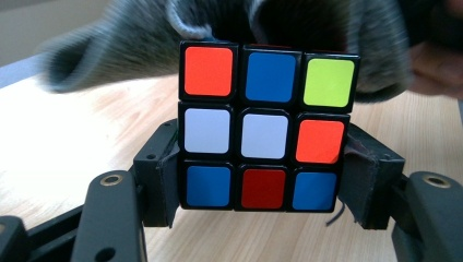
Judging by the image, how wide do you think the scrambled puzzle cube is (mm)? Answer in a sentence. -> To fit around the scrambled puzzle cube, the fingers should spread 59 mm.
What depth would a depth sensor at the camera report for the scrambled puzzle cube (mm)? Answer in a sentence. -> The z-distance from the camera to the scrambled puzzle cube is 81 mm.
